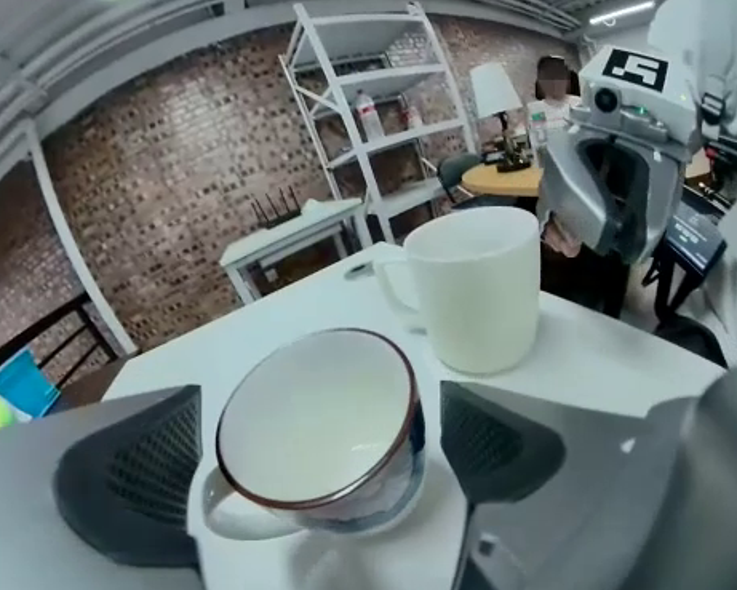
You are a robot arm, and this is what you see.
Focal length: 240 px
### How distant is the surface at (215, 147) from the surface at (253, 243)? Use a full sentence.
The 3D distance between the surface at (253, 243) and the surface at (215, 147) comes to 1010 millimetres.

### What's the distance from my viewpoint to the surface at (231, 344)? Use a full sentence.
The range from the camera to the surface at (231, 344) is 312 millimetres.

### What's the distance from my viewpoint to the surface at (253, 243)? Use a full sentence.
As far as I can tell, the surface at (253, 243) is 1160 millimetres from the camera.

### I wonder if the surface at (215, 147) is further away from the camera than the surface at (227, 309). Reply YES or NO.
NO

### Please estimate how far the surface at (135, 112) lies from the surface at (231, 344). Use a full sentence.
The real-world distance between the surface at (135, 112) and the surface at (231, 344) is approximately 2198 millimetres.

### How far off is the surface at (154, 234) from the surface at (227, 309)? Use a full sentence.
The surface at (227, 309) and the surface at (154, 234) are 877 millimetres apart.

### If I'm looking through this camera, how far away is the surface at (135, 112)? Use a full sentence.
The picture puts the surface at (135, 112) at a depth of 970 millimetres.

